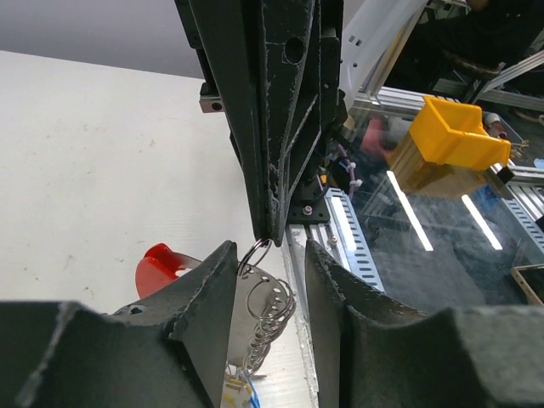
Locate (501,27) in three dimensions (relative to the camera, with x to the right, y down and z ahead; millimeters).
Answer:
(1007, -789, 1447)

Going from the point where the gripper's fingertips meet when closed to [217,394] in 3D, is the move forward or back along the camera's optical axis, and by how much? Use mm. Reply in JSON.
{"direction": "back", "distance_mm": 49}

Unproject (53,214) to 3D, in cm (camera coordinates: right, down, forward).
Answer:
(-24.7, 0.8, 37.3)

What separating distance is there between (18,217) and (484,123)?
289.9cm

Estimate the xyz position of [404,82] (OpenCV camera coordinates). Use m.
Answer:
(0.743, -0.707, 1.866)

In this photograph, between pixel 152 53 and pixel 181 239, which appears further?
pixel 152 53

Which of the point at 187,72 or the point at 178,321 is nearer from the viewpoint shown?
the point at 178,321

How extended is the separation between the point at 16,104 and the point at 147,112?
0.18 meters

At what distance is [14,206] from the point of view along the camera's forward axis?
0.37 metres

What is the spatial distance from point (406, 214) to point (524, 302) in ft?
0.65

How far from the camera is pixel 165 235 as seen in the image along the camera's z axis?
0.39 m

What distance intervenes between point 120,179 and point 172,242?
11.8 centimetres

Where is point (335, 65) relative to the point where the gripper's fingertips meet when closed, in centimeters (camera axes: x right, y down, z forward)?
(3.1, -8.8, 1.5)

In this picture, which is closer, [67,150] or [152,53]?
[67,150]

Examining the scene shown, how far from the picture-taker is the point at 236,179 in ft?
1.57

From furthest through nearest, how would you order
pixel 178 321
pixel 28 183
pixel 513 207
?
pixel 513 207 → pixel 28 183 → pixel 178 321

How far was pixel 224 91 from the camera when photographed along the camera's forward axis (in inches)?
5.29

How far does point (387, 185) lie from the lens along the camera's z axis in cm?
56.5

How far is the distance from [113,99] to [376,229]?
45.6 cm

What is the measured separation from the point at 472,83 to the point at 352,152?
1692 millimetres

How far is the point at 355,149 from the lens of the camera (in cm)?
61.5

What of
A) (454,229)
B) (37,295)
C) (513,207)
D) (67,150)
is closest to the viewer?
(37,295)

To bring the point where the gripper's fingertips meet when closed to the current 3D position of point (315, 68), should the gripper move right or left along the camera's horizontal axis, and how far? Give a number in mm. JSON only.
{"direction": "right", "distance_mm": 20}

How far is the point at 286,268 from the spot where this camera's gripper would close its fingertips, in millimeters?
262

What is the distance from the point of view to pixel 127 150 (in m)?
0.47

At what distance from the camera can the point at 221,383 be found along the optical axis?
106mm

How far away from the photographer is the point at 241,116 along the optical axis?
0.14 meters
